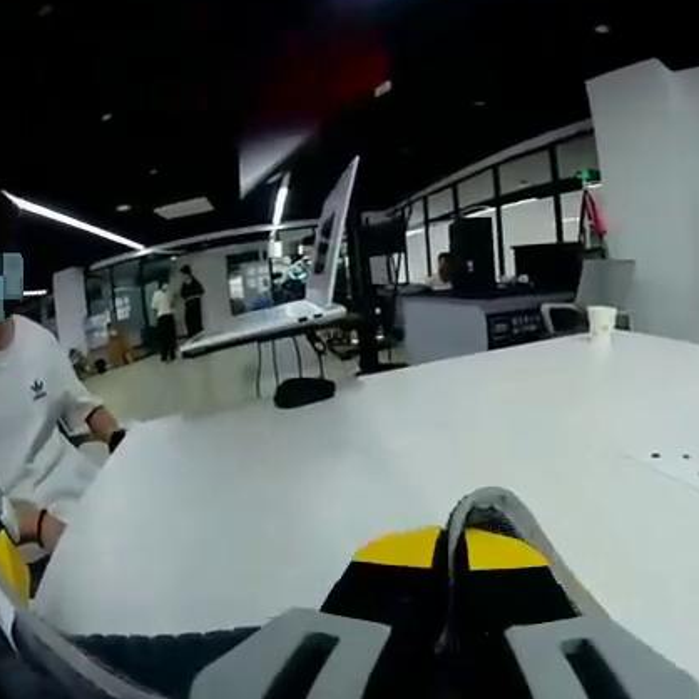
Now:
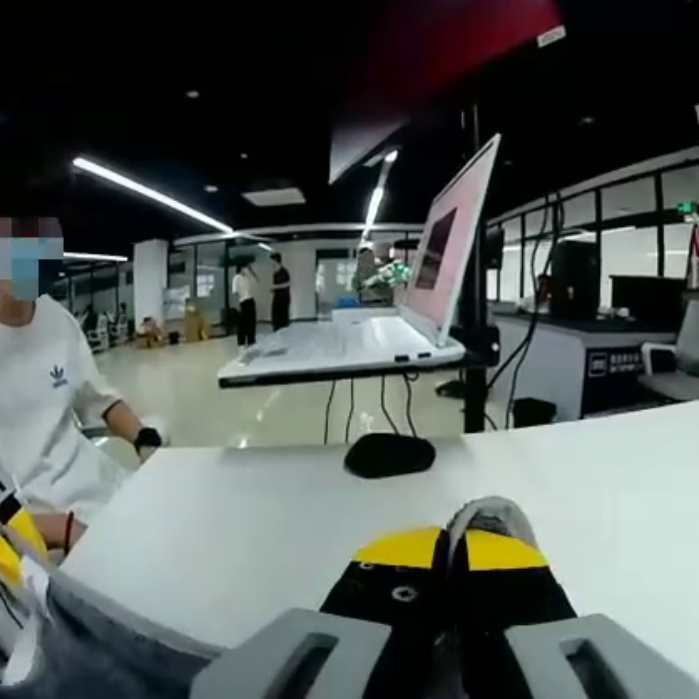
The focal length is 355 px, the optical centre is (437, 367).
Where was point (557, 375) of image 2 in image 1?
[462, 342]
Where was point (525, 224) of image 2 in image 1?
[428, 207]
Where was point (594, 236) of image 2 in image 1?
[494, 211]
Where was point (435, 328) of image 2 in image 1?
[324, 297]
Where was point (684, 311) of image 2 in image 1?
[580, 271]
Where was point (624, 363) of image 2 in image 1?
[526, 324]
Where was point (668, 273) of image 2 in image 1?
[567, 238]
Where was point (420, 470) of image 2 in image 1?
[324, 399]
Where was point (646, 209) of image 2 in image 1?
[542, 181]
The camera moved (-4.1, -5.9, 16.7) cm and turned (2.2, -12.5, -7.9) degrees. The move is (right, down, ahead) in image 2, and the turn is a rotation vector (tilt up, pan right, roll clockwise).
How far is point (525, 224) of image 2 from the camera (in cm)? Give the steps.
Match in image 1: (428, 207)
Lens distortion: too large to triangulate
Depth ≈ 480.9 cm
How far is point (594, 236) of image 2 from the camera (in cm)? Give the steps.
Match in image 1: (494, 211)
Lens distortion: too large to triangulate
Depth ≈ 386.6 cm
